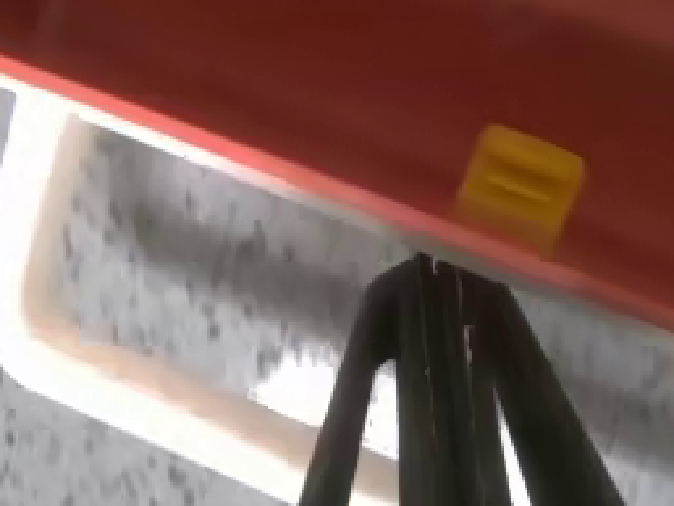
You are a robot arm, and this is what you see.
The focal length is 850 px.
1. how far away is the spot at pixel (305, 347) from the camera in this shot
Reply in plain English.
It's roughly 177 millimeters from the lens.
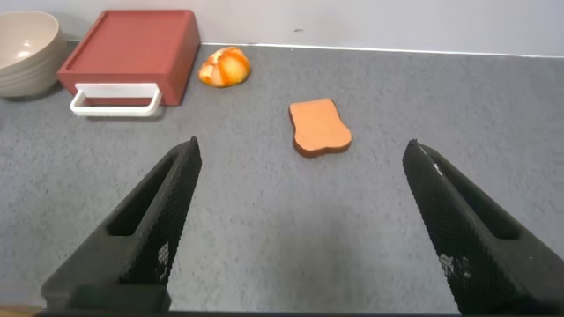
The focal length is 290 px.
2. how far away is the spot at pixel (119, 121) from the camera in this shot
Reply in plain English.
It's roughly 528 millimeters from the lens.
